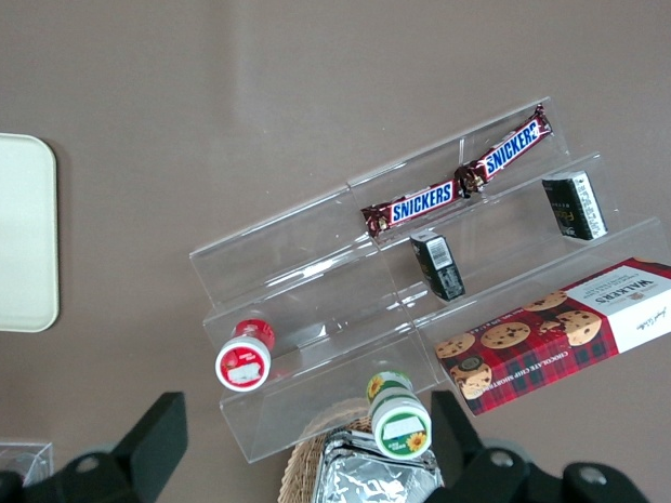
What is the true 3D distance from the spot at (433,23) to the spot at (362,32)? Answer: 94 millimeters
Which is the more distant of the spot at (610,286) and the spot at (319,356)? Answer: the spot at (319,356)
What distance separates the spot at (521,450) from the camera? Answer: 636 millimeters
What is the depth value of the spot at (362,32)? Answer: 552 millimeters
depth from camera for the spot at (433,23) Answer: 555 millimeters
